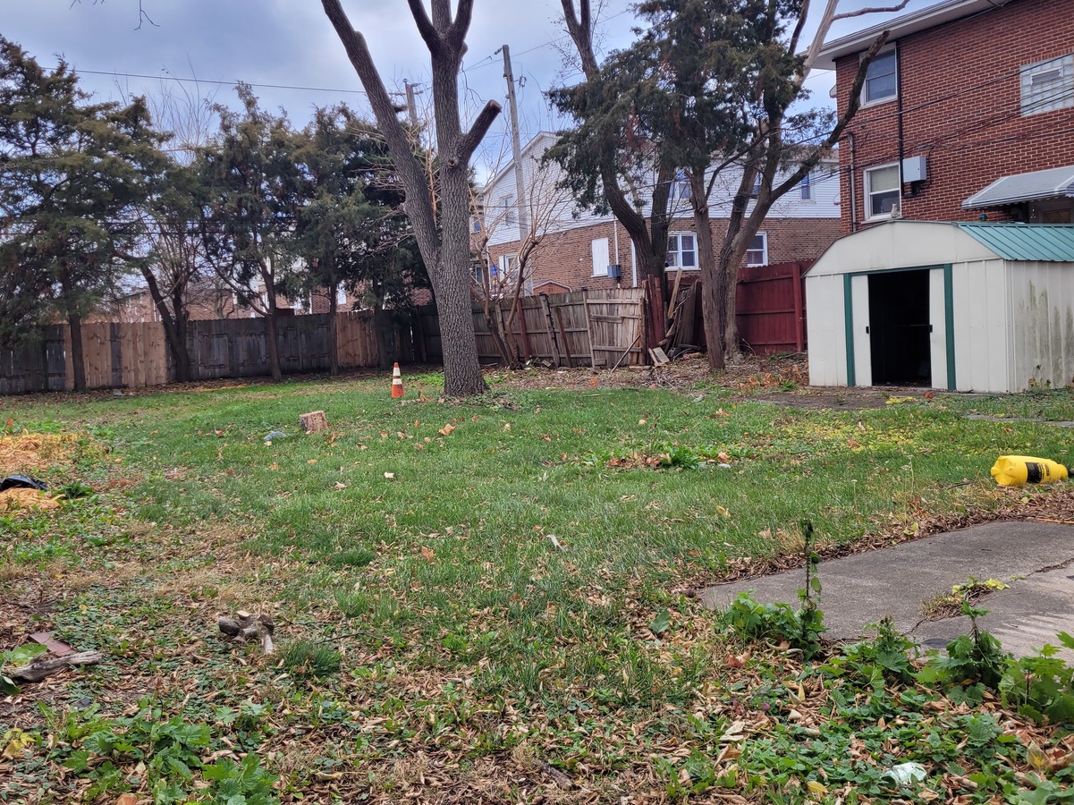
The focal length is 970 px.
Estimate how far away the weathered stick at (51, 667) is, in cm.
334.8
